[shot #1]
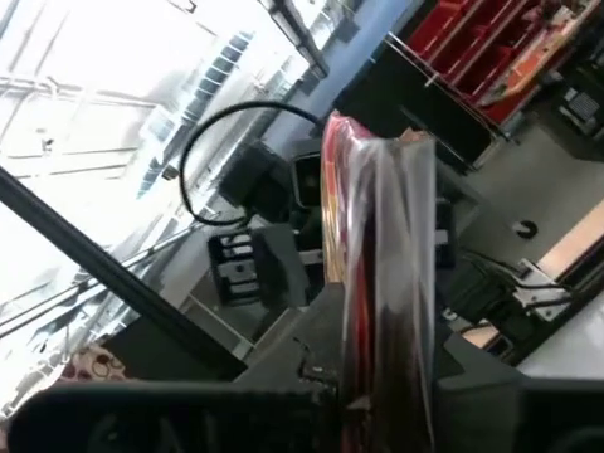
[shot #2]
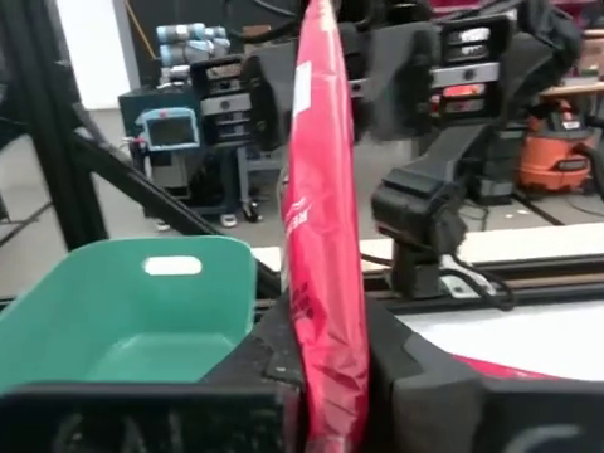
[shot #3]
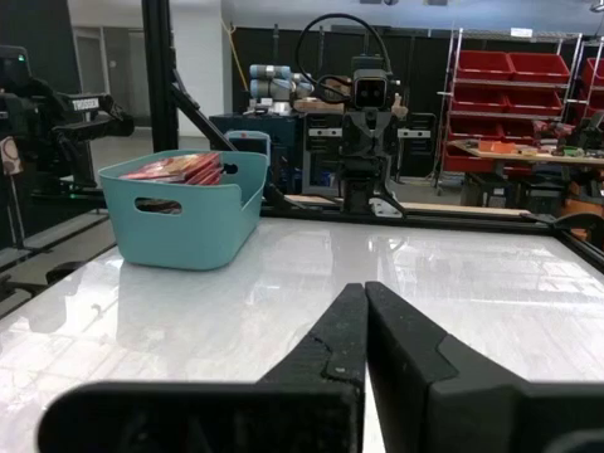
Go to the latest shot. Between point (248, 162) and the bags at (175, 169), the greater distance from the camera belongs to point (248, 162).
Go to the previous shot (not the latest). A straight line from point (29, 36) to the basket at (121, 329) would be 0.28 meters long.
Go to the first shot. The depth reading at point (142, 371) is 2.73 meters.
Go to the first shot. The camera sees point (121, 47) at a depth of 3.07 meters.
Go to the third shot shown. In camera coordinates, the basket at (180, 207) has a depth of 0.50 meters.
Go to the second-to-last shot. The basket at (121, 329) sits 0.41 meters from the camera.
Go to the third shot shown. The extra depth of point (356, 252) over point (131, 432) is 0.58 meters.
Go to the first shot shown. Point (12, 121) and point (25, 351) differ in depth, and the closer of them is point (12, 121).
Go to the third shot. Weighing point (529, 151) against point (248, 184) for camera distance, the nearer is point (248, 184).
